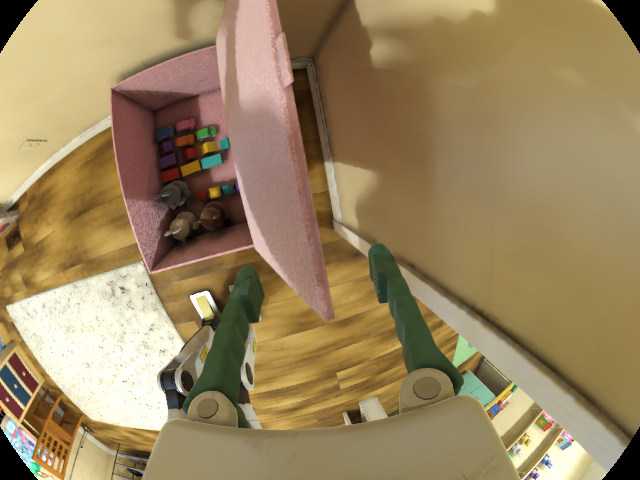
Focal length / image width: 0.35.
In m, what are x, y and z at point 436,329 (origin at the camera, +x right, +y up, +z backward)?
(0.904, -0.695, -1.475)

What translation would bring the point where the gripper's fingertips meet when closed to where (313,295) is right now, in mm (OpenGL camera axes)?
(-4, -43, -101)

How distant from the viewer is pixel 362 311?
1.200 meters

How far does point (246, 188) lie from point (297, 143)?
0.274 metres

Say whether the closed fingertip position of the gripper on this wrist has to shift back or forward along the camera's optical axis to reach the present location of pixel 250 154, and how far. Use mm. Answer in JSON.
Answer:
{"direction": "forward", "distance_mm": 160}

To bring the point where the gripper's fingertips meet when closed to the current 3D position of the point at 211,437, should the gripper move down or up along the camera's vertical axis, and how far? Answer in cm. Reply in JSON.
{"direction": "down", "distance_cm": 2.7}

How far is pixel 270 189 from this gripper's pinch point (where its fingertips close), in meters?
0.164

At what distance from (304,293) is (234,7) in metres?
0.495

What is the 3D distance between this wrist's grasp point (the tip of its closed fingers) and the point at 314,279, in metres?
0.081

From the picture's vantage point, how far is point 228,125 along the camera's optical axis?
1.456ft

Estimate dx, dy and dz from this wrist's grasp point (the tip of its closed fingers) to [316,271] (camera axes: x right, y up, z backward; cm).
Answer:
(0.1, -0.8, -7.0)

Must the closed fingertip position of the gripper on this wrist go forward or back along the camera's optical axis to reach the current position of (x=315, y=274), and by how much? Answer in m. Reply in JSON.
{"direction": "forward", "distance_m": 0.072}

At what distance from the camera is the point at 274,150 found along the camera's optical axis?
236 millimetres

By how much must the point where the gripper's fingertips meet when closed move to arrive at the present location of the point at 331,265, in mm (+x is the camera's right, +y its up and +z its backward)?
(59, -95, -886)

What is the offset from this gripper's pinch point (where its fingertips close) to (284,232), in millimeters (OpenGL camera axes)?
(-43, 37, -122)

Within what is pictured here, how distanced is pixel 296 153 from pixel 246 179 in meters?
0.249

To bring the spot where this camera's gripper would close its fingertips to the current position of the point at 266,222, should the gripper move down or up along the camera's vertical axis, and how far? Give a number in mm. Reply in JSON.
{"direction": "up", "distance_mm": 57}

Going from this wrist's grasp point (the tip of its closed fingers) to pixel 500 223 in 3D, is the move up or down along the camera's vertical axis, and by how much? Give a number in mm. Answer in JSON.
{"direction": "up", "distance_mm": 49}

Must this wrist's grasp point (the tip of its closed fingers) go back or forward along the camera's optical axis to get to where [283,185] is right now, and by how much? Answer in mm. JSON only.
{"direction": "forward", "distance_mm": 70}

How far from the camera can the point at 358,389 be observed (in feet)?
4.786
